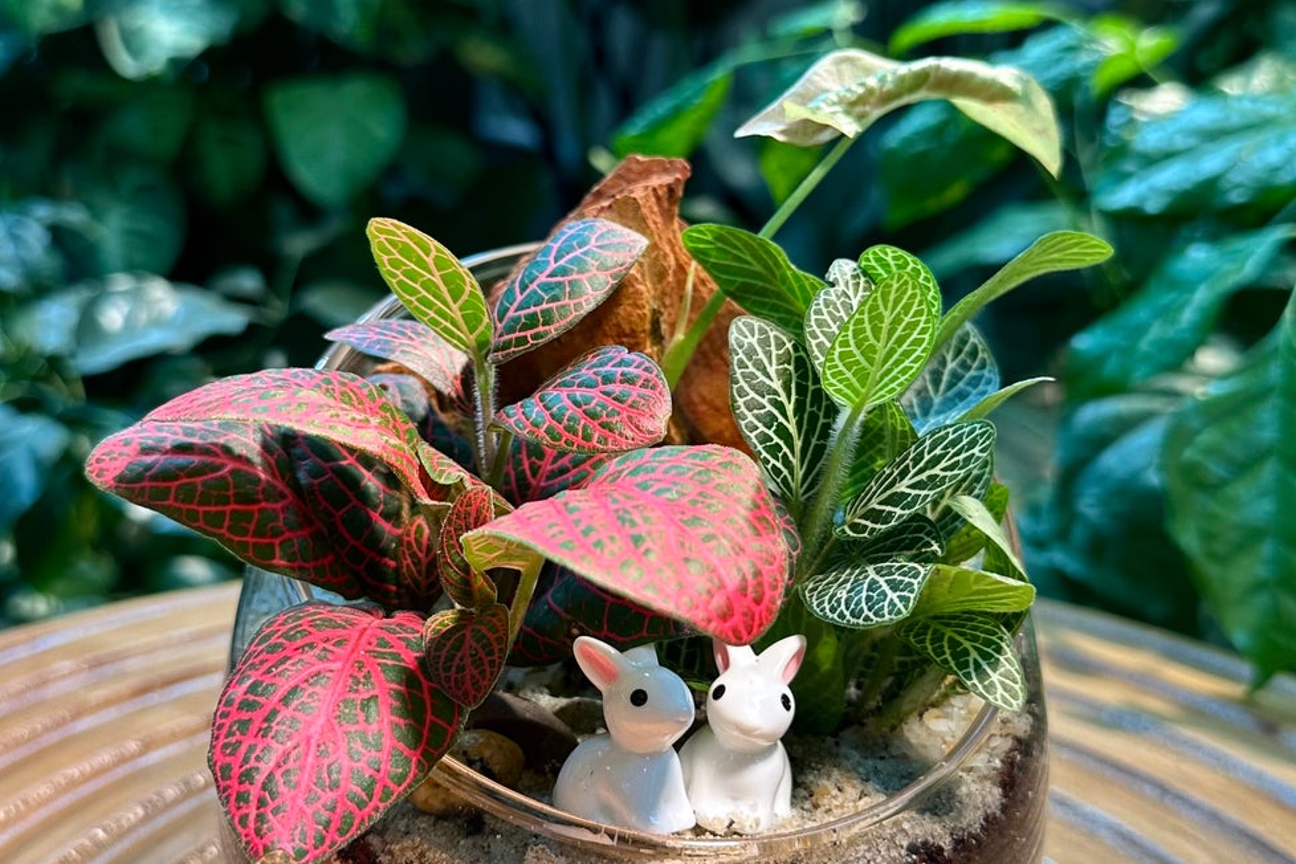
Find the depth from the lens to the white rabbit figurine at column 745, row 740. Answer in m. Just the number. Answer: 0.416
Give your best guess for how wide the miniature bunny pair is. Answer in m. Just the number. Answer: 0.036
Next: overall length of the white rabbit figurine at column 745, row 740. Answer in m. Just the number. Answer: 0.029
